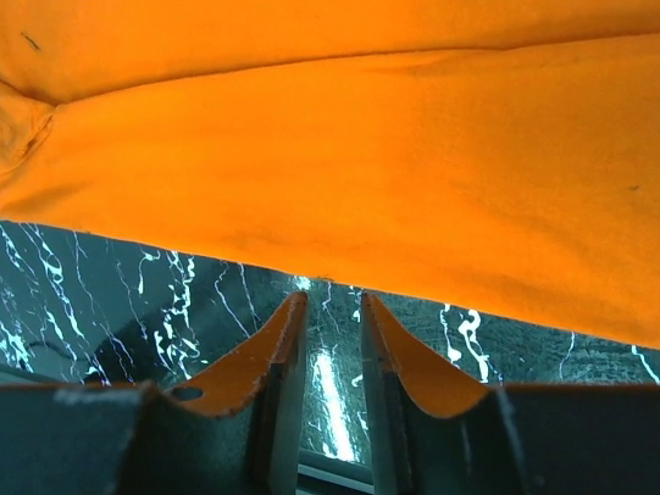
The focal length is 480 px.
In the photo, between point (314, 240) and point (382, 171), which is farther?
point (314, 240)

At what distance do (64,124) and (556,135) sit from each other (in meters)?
0.278

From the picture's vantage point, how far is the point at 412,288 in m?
0.230

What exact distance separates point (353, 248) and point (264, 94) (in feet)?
0.280

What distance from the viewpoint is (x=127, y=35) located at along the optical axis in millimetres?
252

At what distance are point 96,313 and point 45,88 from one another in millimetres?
182

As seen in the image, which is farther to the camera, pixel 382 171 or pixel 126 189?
pixel 126 189

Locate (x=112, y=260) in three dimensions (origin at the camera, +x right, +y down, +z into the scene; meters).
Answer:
(-0.159, 0.009, 0.351)

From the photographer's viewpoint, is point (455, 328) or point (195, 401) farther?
point (455, 328)

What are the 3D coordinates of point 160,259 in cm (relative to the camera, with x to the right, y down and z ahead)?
(-11.4, 0.8, 32.4)

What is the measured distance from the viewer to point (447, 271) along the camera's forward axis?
0.219 metres

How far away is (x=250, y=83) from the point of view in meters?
0.226

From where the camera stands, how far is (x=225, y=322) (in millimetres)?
320

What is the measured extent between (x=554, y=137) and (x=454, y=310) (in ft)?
0.310

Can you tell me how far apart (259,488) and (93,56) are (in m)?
0.273

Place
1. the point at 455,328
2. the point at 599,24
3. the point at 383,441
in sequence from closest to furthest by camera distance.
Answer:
the point at 383,441, the point at 599,24, the point at 455,328

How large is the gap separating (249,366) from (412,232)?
0.144 m

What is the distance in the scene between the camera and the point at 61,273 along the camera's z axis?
0.394m

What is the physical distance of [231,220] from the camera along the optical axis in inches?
10.56

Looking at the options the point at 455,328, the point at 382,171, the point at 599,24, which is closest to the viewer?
the point at 599,24

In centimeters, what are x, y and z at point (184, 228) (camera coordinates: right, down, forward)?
(-8.7, -1.1, 28.9)

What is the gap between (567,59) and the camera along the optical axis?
163 millimetres

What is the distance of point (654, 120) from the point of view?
159 millimetres
